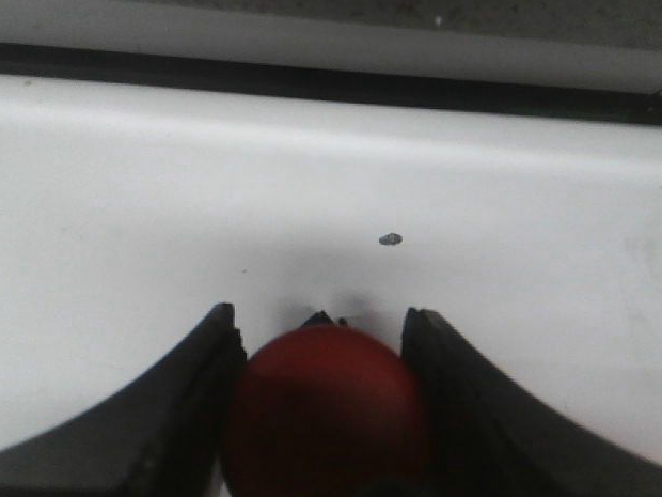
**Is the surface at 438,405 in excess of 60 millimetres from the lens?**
Yes.

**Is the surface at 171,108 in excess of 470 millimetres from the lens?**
No.

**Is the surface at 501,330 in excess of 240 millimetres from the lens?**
No.

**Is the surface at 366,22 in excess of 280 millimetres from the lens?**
No.

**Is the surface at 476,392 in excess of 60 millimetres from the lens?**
Yes.

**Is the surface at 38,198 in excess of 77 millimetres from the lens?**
Yes.

